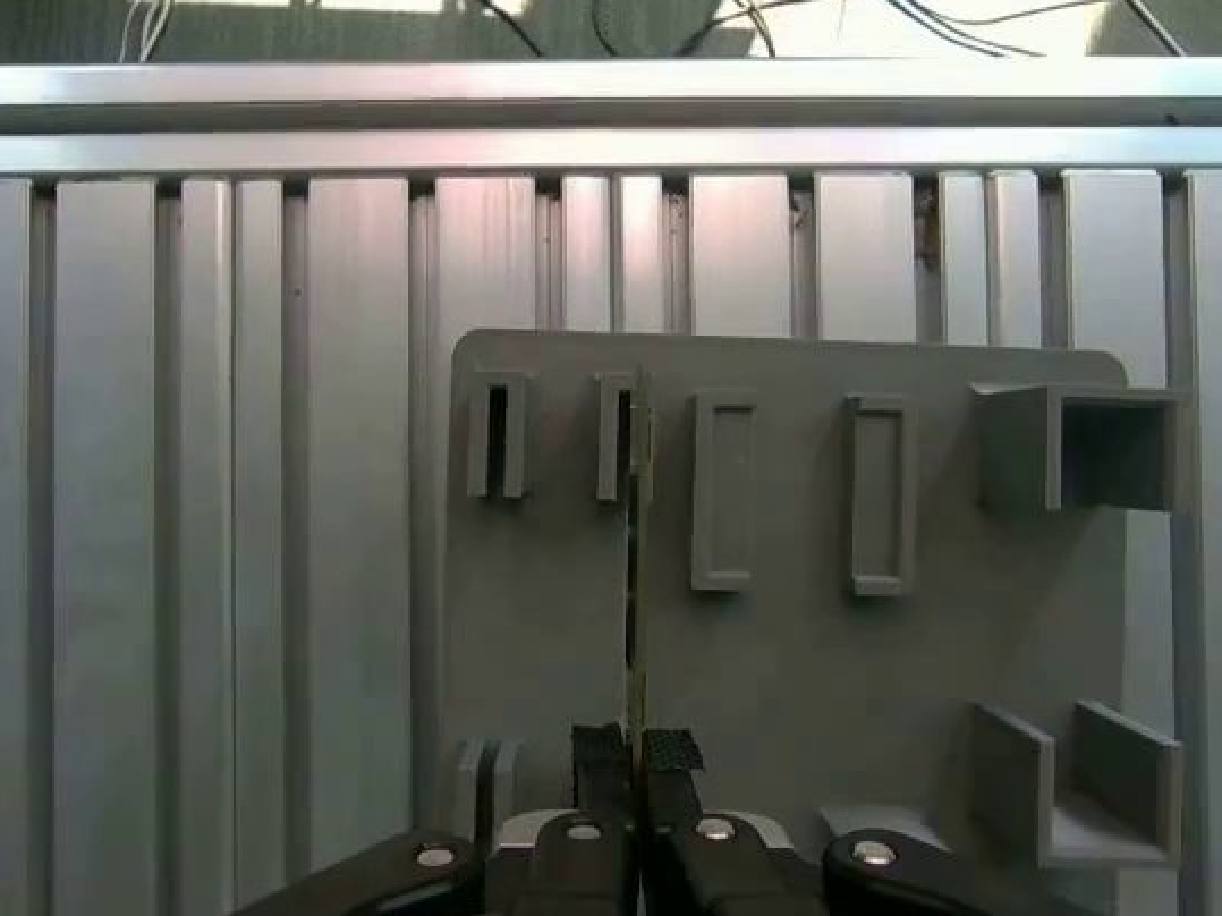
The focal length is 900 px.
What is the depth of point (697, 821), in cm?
11.4
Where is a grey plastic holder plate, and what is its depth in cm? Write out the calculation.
Pixel: (844, 601)
Endpoints: (445, 578), (1123, 605)
Span in the image = √((1123 − 445)² + (605 − 578)²) = 679 px
Real span ≈ 20.6 cm
Distance from the camera = focal length × real span / span in the image = 900 × 20.6 / 679 = 27.3 cm
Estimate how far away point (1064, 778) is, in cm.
26.6
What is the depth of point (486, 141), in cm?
28.2
